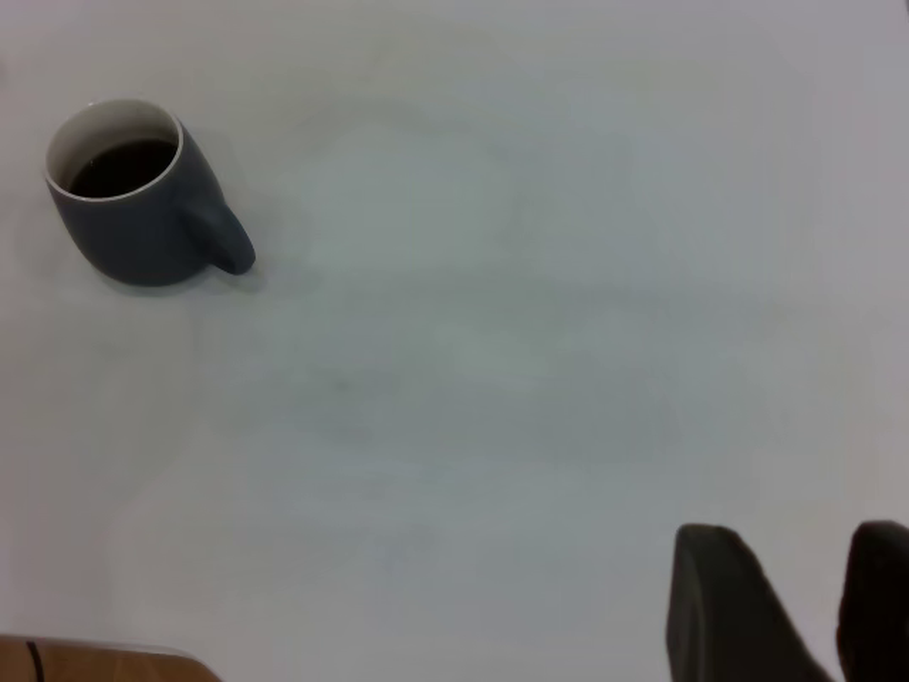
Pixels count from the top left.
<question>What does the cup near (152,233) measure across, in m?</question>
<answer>about 0.093 m</answer>
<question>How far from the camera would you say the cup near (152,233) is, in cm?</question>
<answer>about 52.2 cm</answer>
